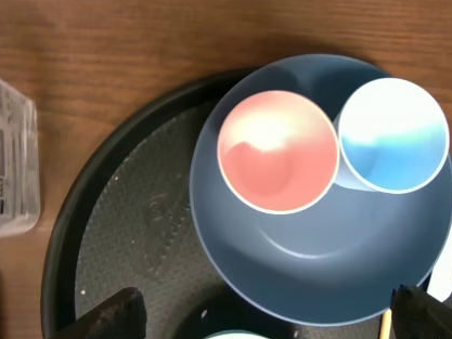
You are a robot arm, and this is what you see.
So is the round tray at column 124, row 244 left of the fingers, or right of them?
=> left
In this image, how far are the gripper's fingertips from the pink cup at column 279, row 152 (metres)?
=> approx. 0.153 metres
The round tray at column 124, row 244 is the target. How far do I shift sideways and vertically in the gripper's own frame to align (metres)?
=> left by 0.118 metres, down by 0.099 metres
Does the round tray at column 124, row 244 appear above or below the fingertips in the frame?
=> above
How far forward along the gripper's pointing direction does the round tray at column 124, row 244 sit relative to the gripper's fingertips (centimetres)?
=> approx. 16.1 centimetres
